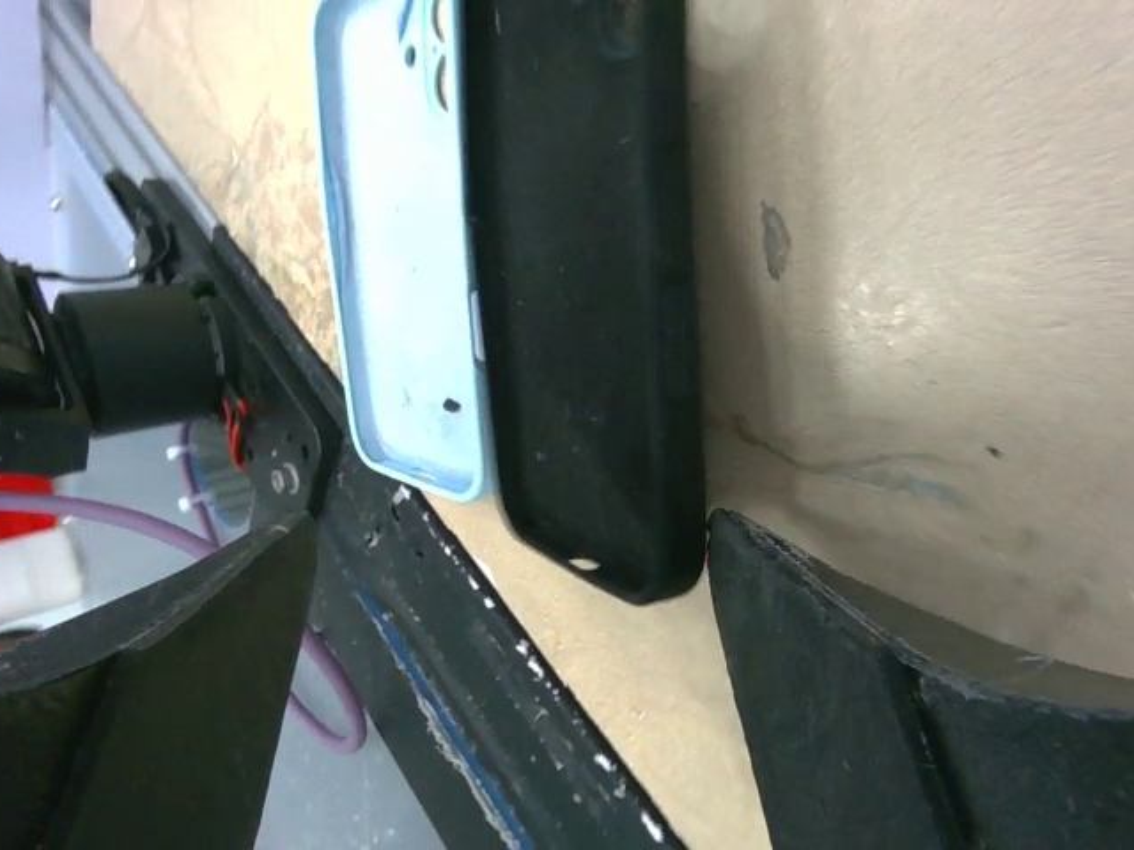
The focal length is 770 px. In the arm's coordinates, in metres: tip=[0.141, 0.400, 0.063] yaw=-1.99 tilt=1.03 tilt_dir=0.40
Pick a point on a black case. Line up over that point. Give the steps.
Black case: pixel (573, 80)
Spot straight below the gripper: (632, 532)
Offset right in the image ≈ -0.016 m
Offset up in the image ≈ 0.097 m
Image right, in the arm's axes = (cos(yaw), sin(yaw)) = (cos(-1.99), sin(-1.99)) = (-0.407, -0.913)
Image up, in the arm's axes = (-sin(yaw), cos(yaw)) = (0.913, -0.407)
Move = offset right × image right + offset up × image up = -0.016 × (-0.407, -0.913) + 0.097 × (0.913, -0.407) = (0.095, -0.025) m
Target = tip + move = (0.141, 0.400) + (0.095, -0.025) = (0.236, 0.375) m
Length of the move = √(0.095² + (-0.025)²) = 0.098 m
Already lined up (within 0.02 m)? 0.098 ≥ 0.02, so no
